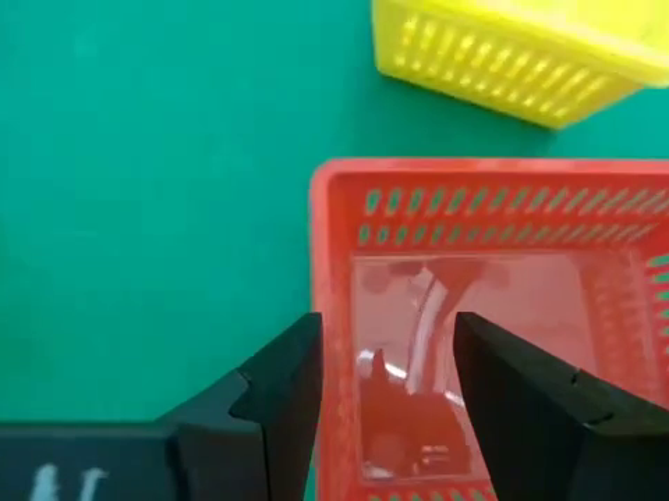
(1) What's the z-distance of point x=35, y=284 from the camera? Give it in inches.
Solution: 6.6 inches
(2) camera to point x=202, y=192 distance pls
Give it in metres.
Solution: 0.182 metres
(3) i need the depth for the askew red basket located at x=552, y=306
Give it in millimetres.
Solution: 177 millimetres
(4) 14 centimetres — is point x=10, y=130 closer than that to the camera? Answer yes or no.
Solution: no
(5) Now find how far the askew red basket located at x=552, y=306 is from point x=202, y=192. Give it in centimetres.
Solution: 14.7 centimetres
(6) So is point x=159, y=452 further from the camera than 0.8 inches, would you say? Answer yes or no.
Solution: yes
